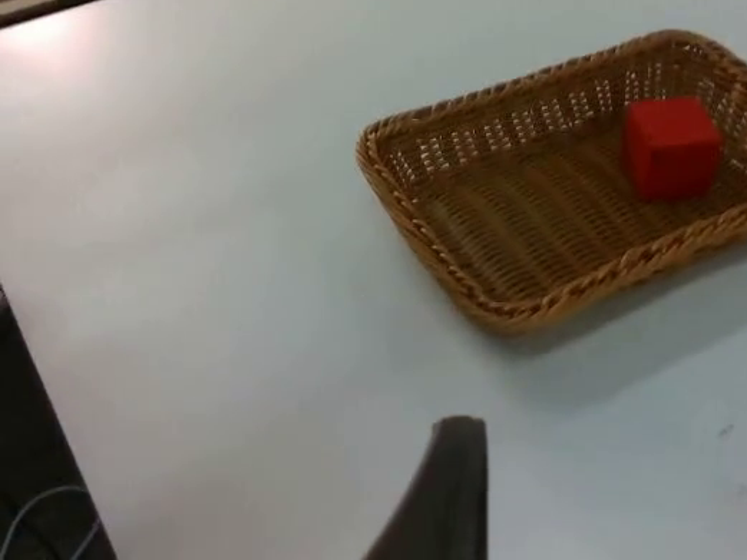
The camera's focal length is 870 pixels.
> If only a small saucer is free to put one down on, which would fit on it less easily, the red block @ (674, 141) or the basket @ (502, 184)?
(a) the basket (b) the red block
a
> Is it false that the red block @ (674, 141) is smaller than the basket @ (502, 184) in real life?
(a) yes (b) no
b
